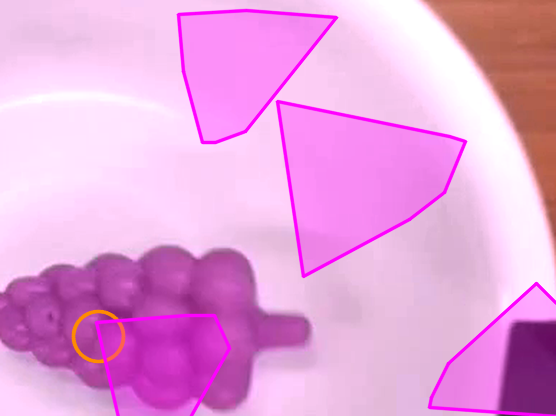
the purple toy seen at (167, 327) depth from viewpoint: 283 mm.
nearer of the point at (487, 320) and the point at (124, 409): The point at (487, 320).
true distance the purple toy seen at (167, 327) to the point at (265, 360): 39 mm.
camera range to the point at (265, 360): 309 mm.
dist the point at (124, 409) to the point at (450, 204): 112 mm.
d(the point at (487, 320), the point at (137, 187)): 104 mm.
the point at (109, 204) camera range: 303 mm.
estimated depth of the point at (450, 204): 258 mm.
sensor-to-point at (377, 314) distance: 287 mm.
